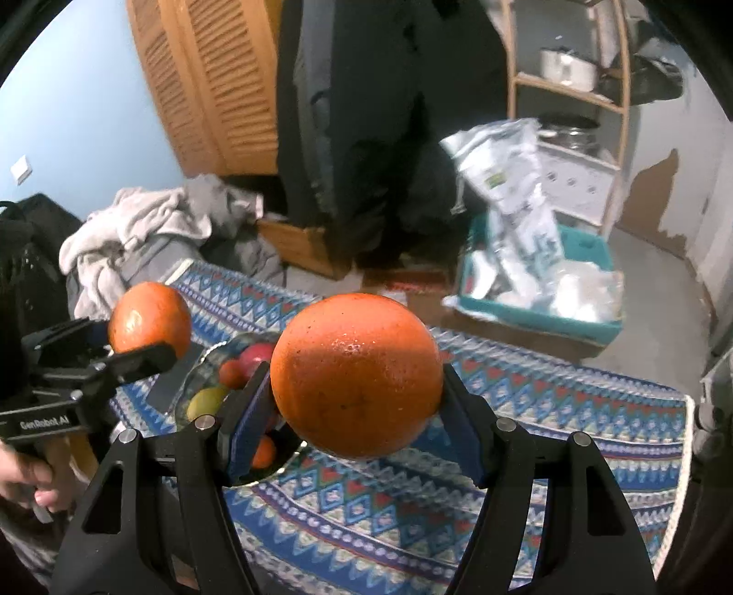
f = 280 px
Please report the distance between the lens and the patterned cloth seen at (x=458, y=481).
27.2 centimetres
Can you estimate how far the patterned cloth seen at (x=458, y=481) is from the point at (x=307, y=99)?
68.5 centimetres
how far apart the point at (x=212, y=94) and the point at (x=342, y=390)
96.5 centimetres
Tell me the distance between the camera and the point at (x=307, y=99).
46.3 centimetres
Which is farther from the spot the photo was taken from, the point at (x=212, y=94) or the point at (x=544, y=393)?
the point at (x=212, y=94)
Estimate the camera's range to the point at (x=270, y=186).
104.1 centimetres
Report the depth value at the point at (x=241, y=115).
66.0 centimetres
